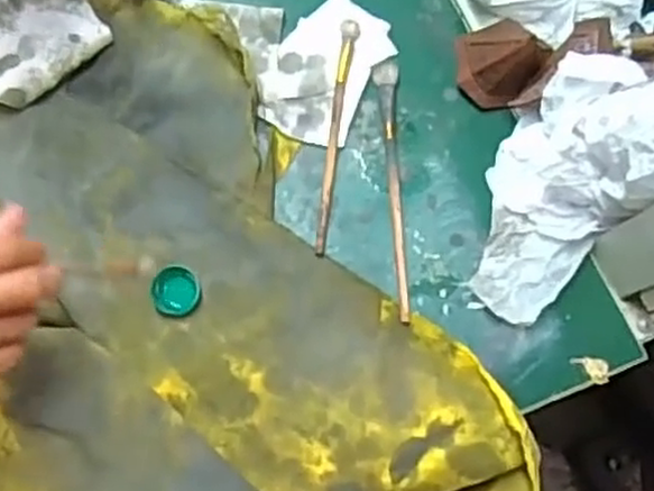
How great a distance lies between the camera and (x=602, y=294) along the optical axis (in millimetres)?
545

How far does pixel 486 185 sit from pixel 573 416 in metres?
0.68

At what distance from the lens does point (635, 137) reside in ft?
1.46

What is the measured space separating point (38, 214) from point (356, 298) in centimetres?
21.8

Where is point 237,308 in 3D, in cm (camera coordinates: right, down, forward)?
(-6.0, 4.1, 53.5)

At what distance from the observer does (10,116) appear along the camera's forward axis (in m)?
0.54

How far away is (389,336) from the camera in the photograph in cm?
53.6

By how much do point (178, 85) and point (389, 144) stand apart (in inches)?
6.05

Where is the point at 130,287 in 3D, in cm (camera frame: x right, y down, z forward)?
(-13.1, 2.8, 53.4)

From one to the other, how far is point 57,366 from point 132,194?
0.410 ft

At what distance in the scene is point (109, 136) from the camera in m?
0.55

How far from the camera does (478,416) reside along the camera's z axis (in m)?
0.53

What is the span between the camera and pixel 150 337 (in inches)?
20.70

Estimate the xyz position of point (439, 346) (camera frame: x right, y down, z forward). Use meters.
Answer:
(0.071, 0.064, 0.533)

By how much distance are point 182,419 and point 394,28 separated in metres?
0.31

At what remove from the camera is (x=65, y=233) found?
52.9 centimetres

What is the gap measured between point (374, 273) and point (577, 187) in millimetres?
138

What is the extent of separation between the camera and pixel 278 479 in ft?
1.70
